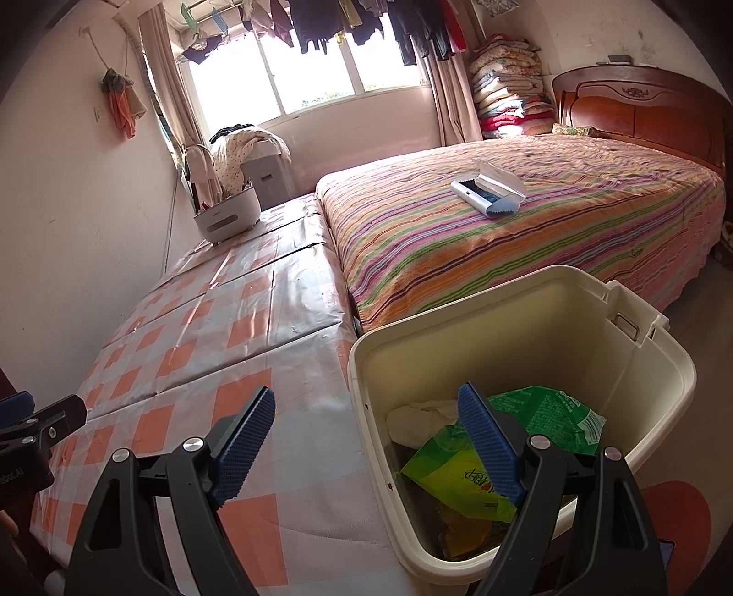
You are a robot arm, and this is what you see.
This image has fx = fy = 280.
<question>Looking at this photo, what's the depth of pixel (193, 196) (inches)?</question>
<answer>Around 56.1 in</answer>
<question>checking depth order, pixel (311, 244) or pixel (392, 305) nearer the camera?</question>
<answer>Pixel (392, 305)</answer>
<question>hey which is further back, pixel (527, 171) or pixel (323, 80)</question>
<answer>Pixel (323, 80)</answer>
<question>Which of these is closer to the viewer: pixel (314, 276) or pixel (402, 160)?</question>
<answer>Pixel (314, 276)</answer>
